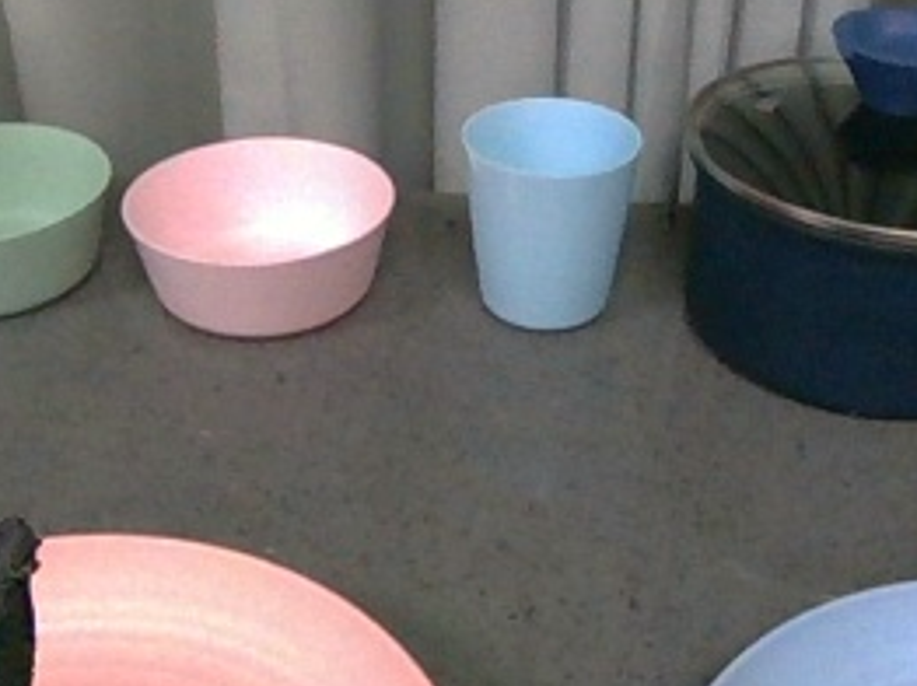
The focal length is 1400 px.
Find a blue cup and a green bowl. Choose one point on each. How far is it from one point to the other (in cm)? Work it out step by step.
Blue cup: at (537, 257), depth ~ 57.6 cm
Green bowl: at (26, 187), depth ~ 65.9 cm
Offset in the image plane ~ 24.1 cm
Depth offset = 65.9 - 57.6 = 8.3 cm
Total distance = sqrt(offset in the image plane**2 + depth offset**2) = sqrt(24.1**2 + 8.3**2) = 25.5 cm
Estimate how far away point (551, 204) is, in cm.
56.0
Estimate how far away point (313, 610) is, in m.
0.411
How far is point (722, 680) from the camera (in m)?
0.396
